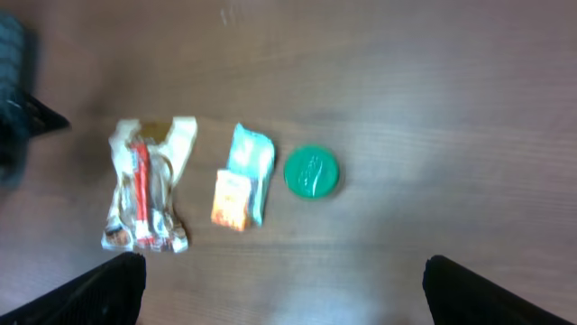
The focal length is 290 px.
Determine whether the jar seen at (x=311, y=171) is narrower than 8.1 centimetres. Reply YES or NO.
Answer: YES
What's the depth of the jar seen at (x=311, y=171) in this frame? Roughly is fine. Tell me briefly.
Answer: Along the camera's viewing axis, the jar seen at (x=311, y=171) is 13 inches out.
